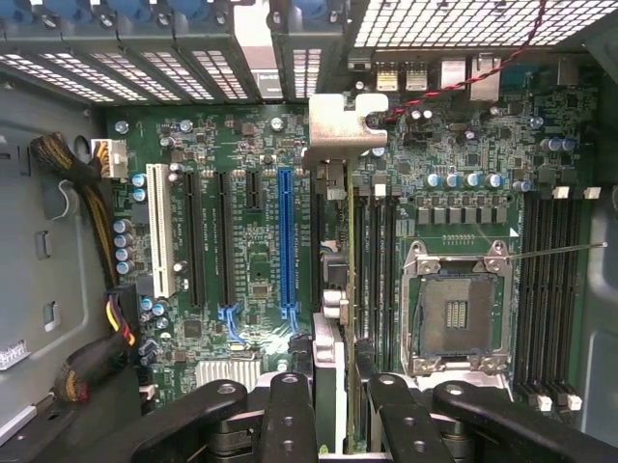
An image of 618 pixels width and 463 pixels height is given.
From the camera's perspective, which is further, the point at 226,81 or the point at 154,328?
the point at 154,328

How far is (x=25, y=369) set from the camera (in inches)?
7.10

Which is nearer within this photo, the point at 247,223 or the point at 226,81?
the point at 226,81

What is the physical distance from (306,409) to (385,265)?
0.575 ft

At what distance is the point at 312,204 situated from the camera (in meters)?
0.25

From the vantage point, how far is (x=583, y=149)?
25.1 cm

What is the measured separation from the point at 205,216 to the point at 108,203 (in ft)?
0.20

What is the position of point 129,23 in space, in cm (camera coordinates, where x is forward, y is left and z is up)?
(13.5, 6.4, 7.6)

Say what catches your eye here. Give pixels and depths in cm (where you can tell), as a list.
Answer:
- motherboard [464, 165]: 25.0 cm
- gpu [333, 289]

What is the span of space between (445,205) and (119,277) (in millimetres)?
224

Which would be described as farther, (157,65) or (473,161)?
(473,161)

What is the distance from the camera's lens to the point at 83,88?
197mm

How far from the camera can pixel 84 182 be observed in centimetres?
19.6

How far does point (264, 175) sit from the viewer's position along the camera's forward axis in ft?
0.82

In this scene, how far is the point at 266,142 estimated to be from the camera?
24.7 cm

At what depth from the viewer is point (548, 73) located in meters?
0.23

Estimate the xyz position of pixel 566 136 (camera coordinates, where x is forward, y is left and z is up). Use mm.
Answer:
(250, -172, 67)

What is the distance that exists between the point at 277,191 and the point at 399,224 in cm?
8.4
